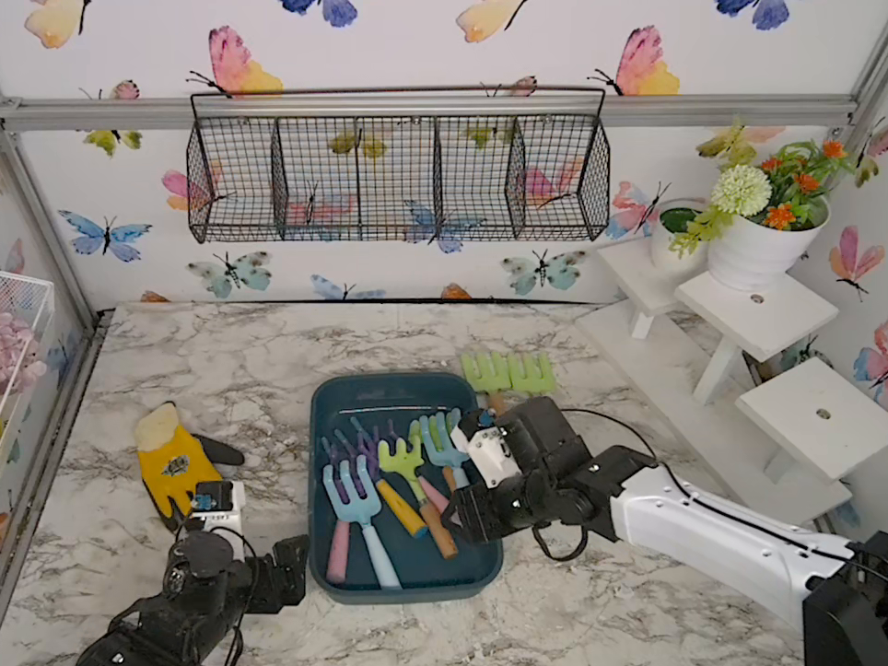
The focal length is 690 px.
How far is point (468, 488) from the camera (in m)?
0.769
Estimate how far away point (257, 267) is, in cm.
121.8
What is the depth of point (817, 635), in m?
0.455
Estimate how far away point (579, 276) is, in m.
1.238
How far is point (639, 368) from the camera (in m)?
1.150
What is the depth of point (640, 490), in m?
0.602
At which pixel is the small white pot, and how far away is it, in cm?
(687, 262), 102.4 cm
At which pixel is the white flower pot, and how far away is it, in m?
(753, 254), 0.894 m
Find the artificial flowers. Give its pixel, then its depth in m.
(789, 190), 0.843 m
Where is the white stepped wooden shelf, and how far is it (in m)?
(782, 437), 0.882 m
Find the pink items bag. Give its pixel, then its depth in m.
(4, 347), 0.705 m
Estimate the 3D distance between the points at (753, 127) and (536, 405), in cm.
63.2
